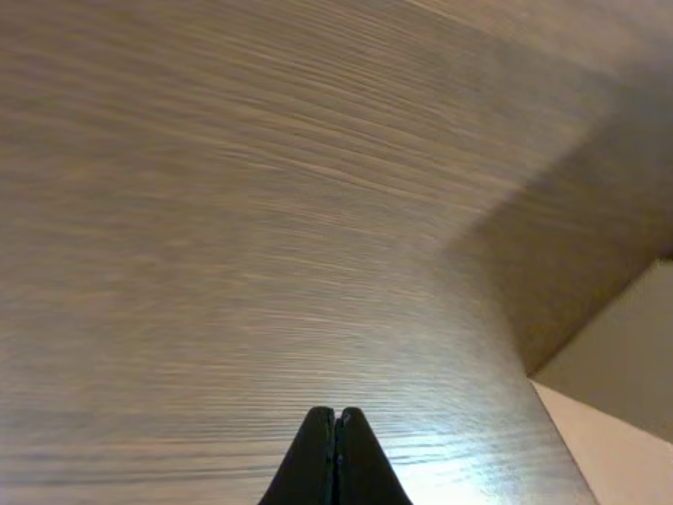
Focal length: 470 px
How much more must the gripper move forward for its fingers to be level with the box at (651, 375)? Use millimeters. 132 mm
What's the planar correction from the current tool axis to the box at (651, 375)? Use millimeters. right by 170 mm, down by 96 mm
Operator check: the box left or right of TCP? right
